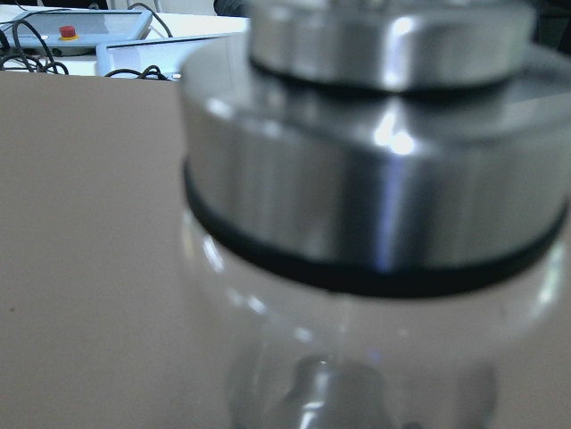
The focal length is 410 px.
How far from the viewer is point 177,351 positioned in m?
0.225

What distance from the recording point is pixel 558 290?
0.896 feet

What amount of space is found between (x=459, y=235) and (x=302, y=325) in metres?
0.146

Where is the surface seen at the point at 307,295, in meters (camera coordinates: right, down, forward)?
(0.013, 0.051, 0.258)

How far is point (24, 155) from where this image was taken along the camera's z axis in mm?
365

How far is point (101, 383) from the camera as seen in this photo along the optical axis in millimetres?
209

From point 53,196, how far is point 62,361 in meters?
0.155

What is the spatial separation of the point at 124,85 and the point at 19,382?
0.373 meters

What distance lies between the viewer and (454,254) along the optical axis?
0.302 meters

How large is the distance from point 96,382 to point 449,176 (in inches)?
10.58

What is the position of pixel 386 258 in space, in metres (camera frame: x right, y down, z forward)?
(0.070, 0.032, 0.288)

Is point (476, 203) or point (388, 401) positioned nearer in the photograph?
point (388, 401)

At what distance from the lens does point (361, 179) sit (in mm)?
294

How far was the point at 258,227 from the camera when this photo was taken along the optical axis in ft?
0.983

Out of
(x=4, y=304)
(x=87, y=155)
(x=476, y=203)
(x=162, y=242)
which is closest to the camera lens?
(x=4, y=304)

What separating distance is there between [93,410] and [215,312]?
0.078 metres

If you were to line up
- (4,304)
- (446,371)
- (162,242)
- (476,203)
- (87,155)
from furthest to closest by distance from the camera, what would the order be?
(87,155) → (476,203) → (162,242) → (4,304) → (446,371)

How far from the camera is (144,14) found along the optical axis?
0.951 meters

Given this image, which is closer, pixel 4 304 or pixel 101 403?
pixel 101 403

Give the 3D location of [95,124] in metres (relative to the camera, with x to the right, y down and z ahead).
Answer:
(-0.192, -0.089, 0.414)

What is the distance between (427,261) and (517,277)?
6.0cm

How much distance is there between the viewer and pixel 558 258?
0.299 m

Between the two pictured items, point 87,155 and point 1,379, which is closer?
point 1,379
